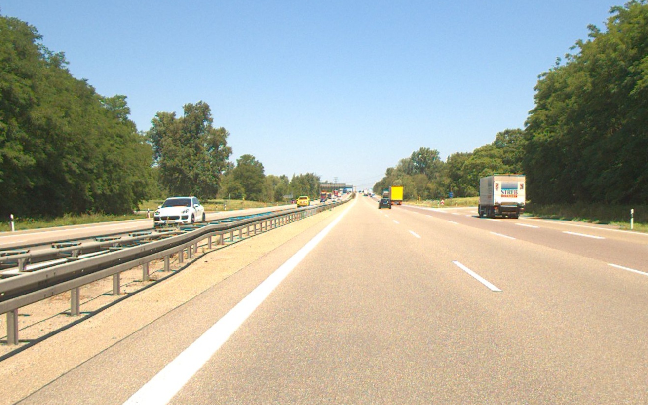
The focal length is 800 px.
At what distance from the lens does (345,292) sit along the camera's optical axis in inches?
506

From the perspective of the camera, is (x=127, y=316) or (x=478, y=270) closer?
(x=127, y=316)

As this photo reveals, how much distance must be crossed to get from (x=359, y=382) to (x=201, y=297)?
5949mm

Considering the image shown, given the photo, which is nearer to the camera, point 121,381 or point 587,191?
point 121,381

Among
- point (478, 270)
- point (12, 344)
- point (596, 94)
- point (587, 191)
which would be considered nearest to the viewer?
point (12, 344)

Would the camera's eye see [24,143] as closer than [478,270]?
No

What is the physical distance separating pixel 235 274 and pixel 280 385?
377 inches

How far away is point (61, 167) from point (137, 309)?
67371 millimetres

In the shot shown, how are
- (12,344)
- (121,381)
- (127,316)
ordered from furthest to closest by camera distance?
(127,316), (12,344), (121,381)

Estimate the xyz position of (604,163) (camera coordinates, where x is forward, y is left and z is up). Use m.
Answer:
(63.94, -23.00, 3.05)

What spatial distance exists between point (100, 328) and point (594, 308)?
261 inches

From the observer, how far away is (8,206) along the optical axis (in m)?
69.8

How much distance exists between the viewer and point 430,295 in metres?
12.5

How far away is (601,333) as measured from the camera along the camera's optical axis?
9078mm

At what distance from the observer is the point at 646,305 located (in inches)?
451

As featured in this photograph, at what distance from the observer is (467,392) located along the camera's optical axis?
6.23m

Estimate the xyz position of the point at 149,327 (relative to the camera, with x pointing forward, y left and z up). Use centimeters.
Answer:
(954, 204, -140)

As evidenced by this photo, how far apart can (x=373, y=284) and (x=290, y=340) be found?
18.5 ft

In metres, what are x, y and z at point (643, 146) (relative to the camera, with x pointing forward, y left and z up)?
(58.49, -24.03, 4.04)

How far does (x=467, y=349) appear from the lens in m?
8.07

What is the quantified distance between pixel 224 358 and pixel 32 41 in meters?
65.2

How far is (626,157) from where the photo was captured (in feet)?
194

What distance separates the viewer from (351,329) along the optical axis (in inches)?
369
